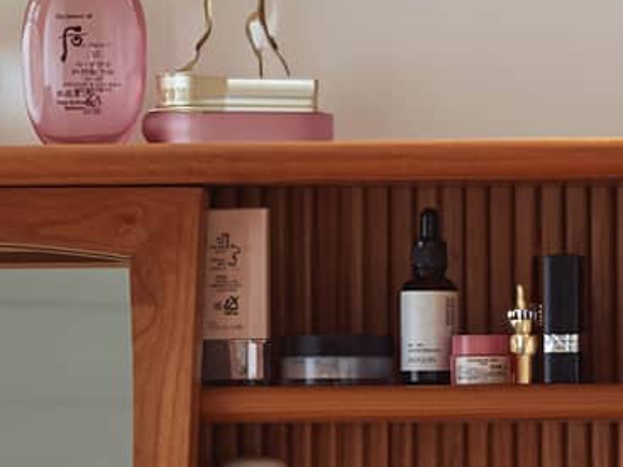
The range from the camera to the black dropper bottle at <427, 308> is 5 feet.
The point at <51, 127> lies at roughly 5 feet from the camera.
The z-distance from the camera to the point at <584, 98> is 6 feet.
The camera depth at the point at <305, 466> is 6 feet.
